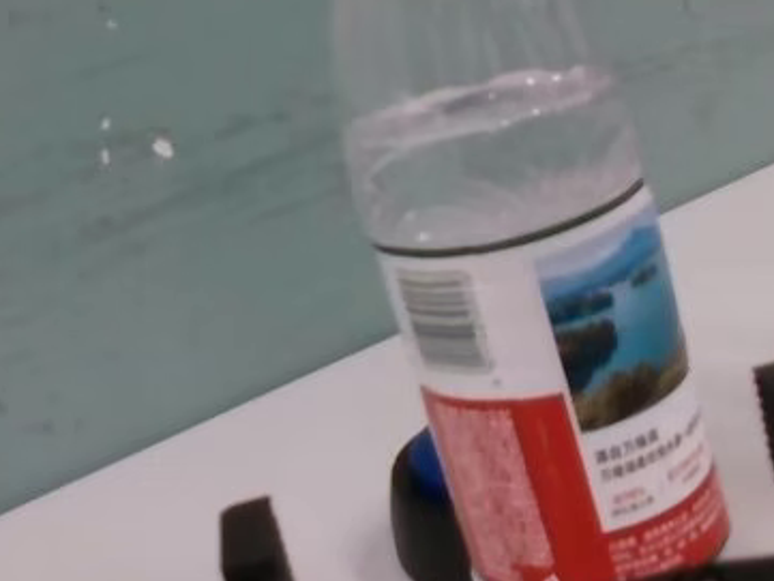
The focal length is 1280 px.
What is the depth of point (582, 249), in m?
0.28
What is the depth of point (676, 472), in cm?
29.4
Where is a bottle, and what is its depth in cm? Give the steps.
Pixel: (507, 211)
Endpoints: (363, 220), (634, 139)
Span in the image = √((634 - 363)² + (220 - 139)²) = 283 px
Physical span ≈ 6.3 cm
Depth = focal length × physical span / span in the image = 1280 × 6.3 / 283 = 28.5 cm
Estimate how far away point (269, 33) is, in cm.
58.3
